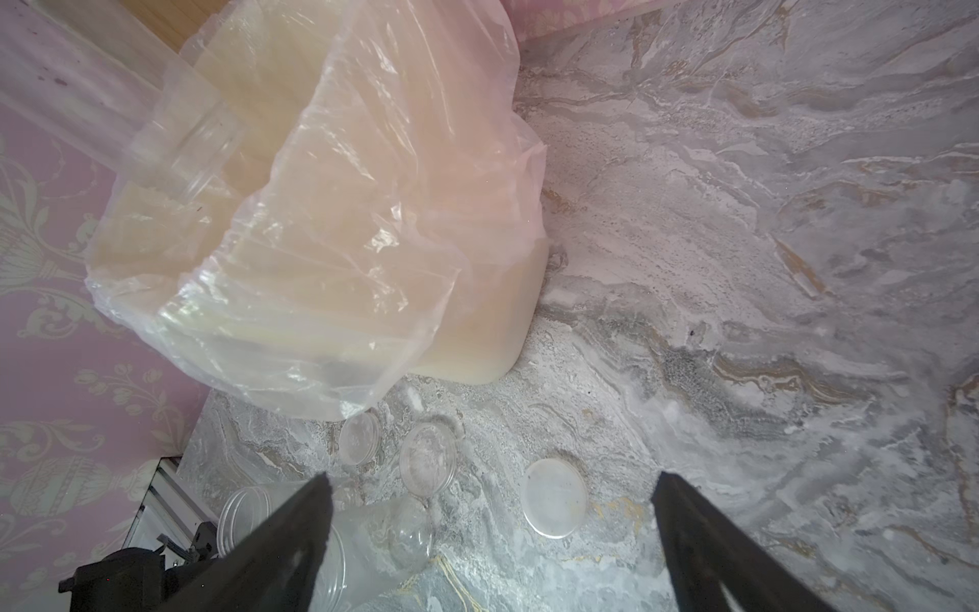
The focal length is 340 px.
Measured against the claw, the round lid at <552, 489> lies right.
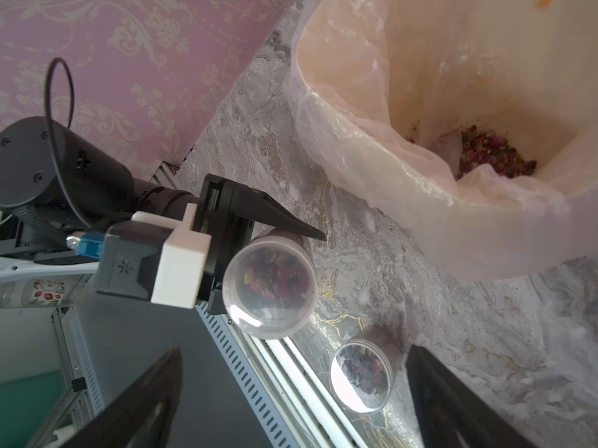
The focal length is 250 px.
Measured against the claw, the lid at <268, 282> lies left.
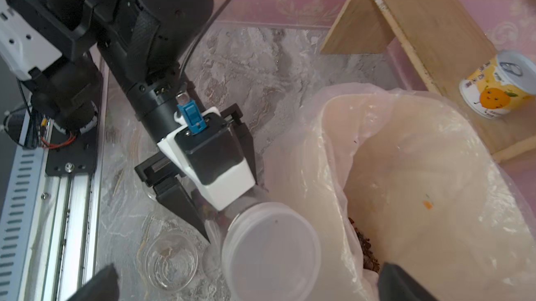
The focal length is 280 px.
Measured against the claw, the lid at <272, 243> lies right.
